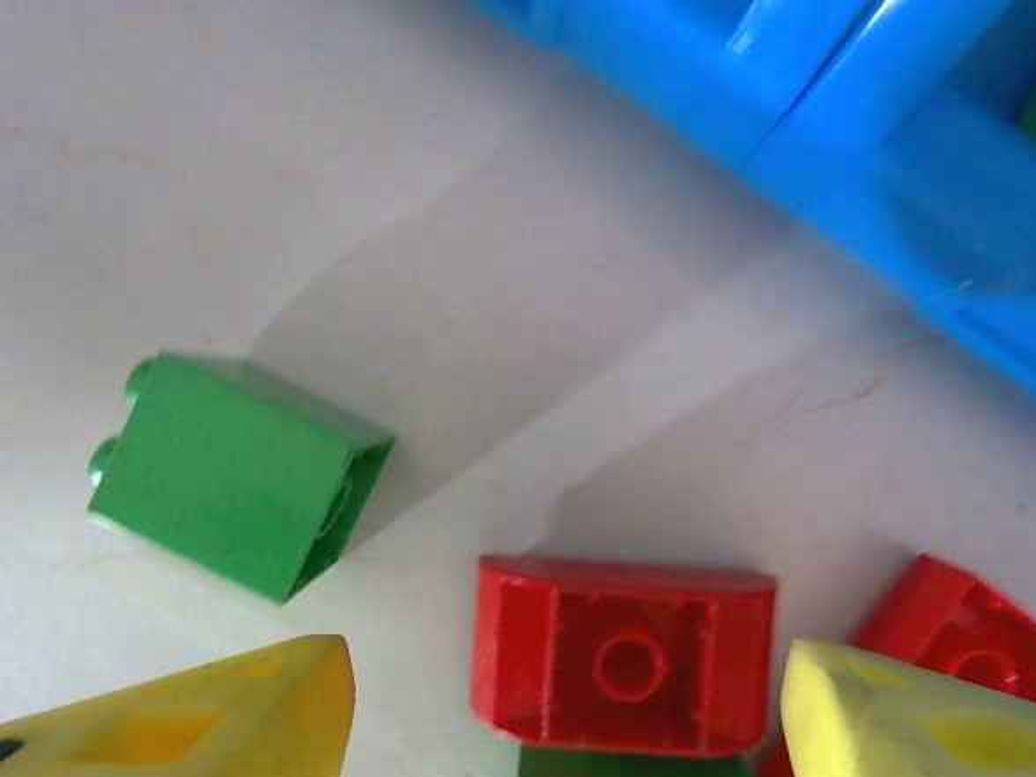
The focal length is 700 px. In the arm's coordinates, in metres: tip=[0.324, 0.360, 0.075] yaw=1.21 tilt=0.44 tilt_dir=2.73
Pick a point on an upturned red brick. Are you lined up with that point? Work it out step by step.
Upturned red brick: pixel (626, 656)
Going straight down, the gripper lands at: (564, 593)
Offset right in the image ≈ 0.013 m
Offset up in the image ≈ -0.014 m
Image right, in the arm's axes = (cos(yaw), sin(yaw)) = (cos(1.21), sin(1.21)) = (0.353, 0.936)
Image up, in the arm's axes = (-sin(yaw), cos(yaw)) = (-0.936, 0.353)
Move = offset right * image right + offset up * image up = 0.013 * (0.353, 0.936) + (-0.014) * (-0.936, 0.353) = (0.018, 0.007) m
Target = tip + move = (0.324, 0.360) + (0.018, 0.007) = (0.342, 0.367) m
Distance to move = sqrt(0.018^2 + 0.007^2) = 0.019 m
Lined up (within 0.02 m)? 0.019 < 0.02, so yes
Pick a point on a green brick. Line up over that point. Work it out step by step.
Green brick: pixel (238, 474)
Going straight down, the gripper lands at: (564, 593)
Offset right in the image ≈ -0.058 m
Offset up in the image ≈ 0.023 m
Image right, in the arm's axes = (cos(yaw), sin(yaw)) = (cos(1.21), sin(1.21)) = (0.353, 0.936)
Image up, in the arm's axes = (-sin(yaw), cos(yaw)) = (-0.936, 0.353)
Move = offset right * image right + offset up * image up = -0.058 * (0.353, 0.936) + 0.023 * (-0.936, 0.353) = (-0.042, -0.046) m
Target = tip + move = (0.324, 0.360) + (-0.042, -0.046) = (0.282, 0.314) m
Distance to move = sqrt((-0.042)^2 + (-0.046)^2) = 0.062 m
Lined up to begin with (within 0.02 m)? 0.062 >= 0.02, so no
